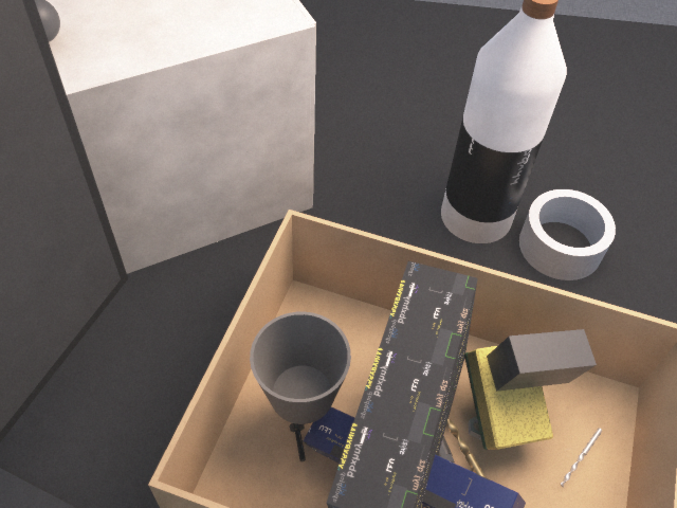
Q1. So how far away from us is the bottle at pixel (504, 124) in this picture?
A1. 72.5 centimeters

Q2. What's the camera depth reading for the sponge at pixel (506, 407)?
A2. 67.7 centimeters

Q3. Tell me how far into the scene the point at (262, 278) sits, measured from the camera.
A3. 70.3 centimeters

